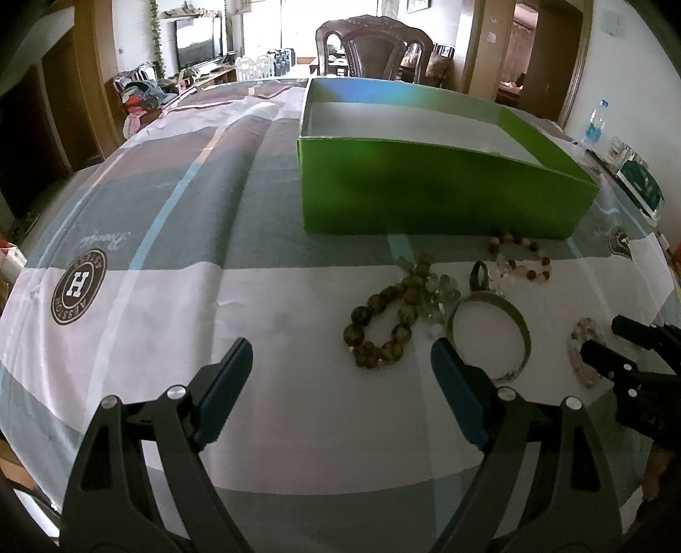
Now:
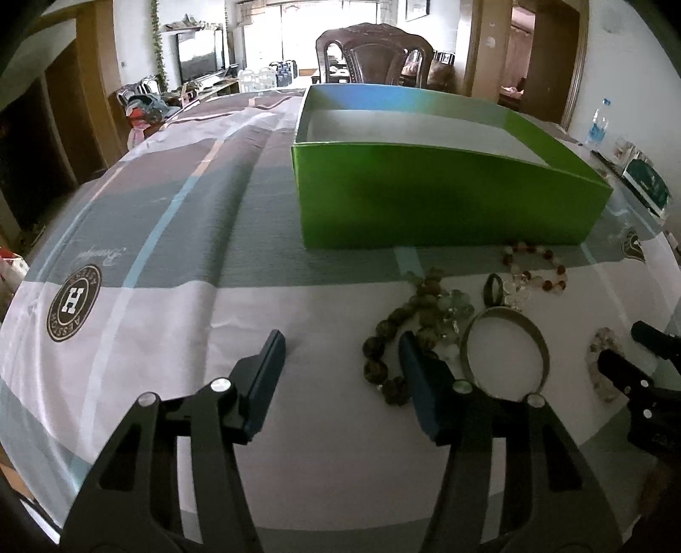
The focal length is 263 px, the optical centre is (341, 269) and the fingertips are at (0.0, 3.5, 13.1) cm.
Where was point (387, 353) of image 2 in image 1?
[373, 325]
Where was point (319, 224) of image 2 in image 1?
[318, 210]
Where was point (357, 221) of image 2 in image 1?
[353, 209]
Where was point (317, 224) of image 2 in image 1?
[316, 211]
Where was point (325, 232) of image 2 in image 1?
[324, 218]
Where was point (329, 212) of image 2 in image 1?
[328, 200]
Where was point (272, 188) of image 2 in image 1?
[273, 175]
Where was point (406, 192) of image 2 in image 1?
[400, 183]
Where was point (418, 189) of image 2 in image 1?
[411, 180]
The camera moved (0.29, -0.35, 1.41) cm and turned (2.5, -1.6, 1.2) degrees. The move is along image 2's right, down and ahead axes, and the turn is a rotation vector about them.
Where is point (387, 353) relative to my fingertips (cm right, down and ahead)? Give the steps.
Match in image 1: (373, 325)
Lens distortion: too large to triangulate
Depth by eye ≈ 12.6 cm
Right of the camera ≈ 2.4 cm
Down from the camera ≈ 4.2 cm
From the fingertips = (right, down, depth) - fingertips = (2.4, 4.2, 12.6) - (0.0, 3.5, 13.1) = (2.4, 0.7, -0.5) cm
Between the fingers? maybe
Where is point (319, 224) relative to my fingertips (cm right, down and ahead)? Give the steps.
Match in image 1: (318, 210)
Lens distortion: small
Corrected for the turn = (318, 210) rotated by (-2.5, 1.6, -1.2) degrees = (324, 222)
Shift in x = 324 - 319 = 5 px, too small to triangulate
Depth by eye ≈ 15.5 cm
Right of the camera = (x - centre x) × depth / focal length = (319 - 341) × 15.5 / 263 = -1.3 cm
Down from the camera = (y - centre y) × depth / focal length = (224 - 269) × 15.5 / 263 = -2.7 cm
From the fingertips = (right, down, depth) - fingertips = (-1.3, -2.7, 15.5) - (0.0, 3.5, 13.1) = (-1.3, -6.2, 2.4) cm
Between the fingers? no
